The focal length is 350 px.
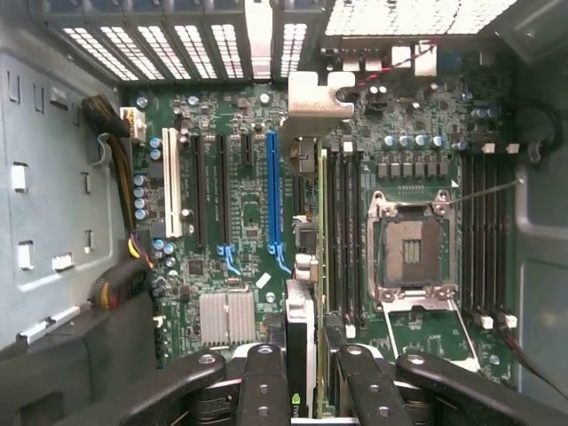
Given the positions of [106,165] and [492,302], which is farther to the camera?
[492,302]

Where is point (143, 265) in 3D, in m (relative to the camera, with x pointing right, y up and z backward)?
(-0.094, -0.033, -0.234)

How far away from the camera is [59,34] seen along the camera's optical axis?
19.1 centimetres

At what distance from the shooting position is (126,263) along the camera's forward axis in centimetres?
23.0

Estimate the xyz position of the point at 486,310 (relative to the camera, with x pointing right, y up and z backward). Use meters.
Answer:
(0.173, -0.079, -0.293)

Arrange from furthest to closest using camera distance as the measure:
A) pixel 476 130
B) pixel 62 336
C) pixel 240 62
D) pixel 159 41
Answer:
1. pixel 476 130
2. pixel 240 62
3. pixel 159 41
4. pixel 62 336

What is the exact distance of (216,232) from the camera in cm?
29.0

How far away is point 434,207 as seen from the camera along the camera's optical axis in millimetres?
291

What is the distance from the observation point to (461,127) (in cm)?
29.4

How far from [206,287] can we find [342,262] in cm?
11.5

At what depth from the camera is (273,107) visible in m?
0.29

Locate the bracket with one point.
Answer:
[311,93]

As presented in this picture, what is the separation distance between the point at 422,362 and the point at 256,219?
0.677ft

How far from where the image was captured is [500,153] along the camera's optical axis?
29.0 centimetres

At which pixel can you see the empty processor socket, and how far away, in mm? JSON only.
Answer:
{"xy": [413, 254], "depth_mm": 296}

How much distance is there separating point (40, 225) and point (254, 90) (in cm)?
18.3

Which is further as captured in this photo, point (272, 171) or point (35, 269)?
point (272, 171)

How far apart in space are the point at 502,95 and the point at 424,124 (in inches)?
2.89

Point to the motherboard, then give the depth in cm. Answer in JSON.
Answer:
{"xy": [249, 222], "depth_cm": 29.1}

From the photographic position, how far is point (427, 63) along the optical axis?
0.857ft
